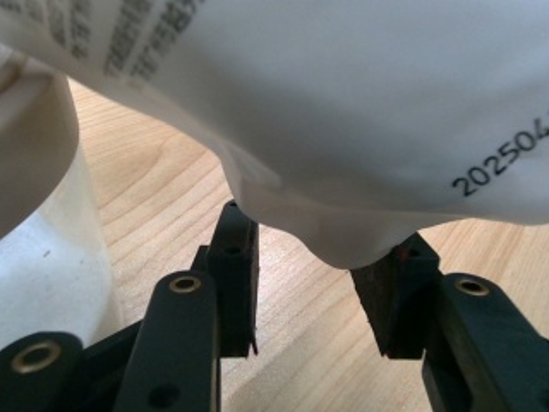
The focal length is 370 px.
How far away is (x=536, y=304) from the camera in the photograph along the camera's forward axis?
0.529 ft

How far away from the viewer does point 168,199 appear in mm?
174

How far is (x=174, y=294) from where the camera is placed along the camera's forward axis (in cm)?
6.6

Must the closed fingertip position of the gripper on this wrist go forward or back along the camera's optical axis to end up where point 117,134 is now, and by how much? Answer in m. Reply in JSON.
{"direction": "forward", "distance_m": 0.093}

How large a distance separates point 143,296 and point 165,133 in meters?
0.111

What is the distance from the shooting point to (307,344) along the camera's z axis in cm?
13.2

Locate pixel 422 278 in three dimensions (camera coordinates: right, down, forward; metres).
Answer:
(0.029, 0.015, 0.074)

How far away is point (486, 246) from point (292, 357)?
0.386ft

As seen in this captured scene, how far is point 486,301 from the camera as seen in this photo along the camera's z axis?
2.58 inches

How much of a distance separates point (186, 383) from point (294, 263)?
0.112 meters

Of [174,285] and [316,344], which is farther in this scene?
[316,344]

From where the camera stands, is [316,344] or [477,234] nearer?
[316,344]

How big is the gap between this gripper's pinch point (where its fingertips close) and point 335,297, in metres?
0.048

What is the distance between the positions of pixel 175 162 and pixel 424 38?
16.8 centimetres

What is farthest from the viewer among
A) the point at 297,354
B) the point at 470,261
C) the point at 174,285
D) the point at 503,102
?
the point at 470,261

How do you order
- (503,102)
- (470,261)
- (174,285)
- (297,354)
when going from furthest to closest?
(470,261), (297,354), (174,285), (503,102)

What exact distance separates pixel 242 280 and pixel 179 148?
147mm

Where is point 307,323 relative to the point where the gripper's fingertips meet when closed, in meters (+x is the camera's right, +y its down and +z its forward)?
(0.004, 0.036, 0.024)

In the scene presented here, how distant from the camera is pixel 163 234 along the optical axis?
0.521ft

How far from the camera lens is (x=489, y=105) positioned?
0.152 feet

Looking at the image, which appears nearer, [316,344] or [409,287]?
[409,287]

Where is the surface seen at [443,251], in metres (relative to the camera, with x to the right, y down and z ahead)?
(0.080, 0.022, 0.177)

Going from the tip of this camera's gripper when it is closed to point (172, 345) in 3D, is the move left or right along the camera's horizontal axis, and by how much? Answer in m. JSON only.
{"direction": "left", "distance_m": 0.023}

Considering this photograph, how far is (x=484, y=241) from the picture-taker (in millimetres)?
186

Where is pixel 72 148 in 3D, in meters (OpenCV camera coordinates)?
(-0.038, -0.011, 0.069)

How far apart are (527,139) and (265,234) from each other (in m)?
0.126

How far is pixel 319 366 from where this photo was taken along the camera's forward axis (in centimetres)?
12.7
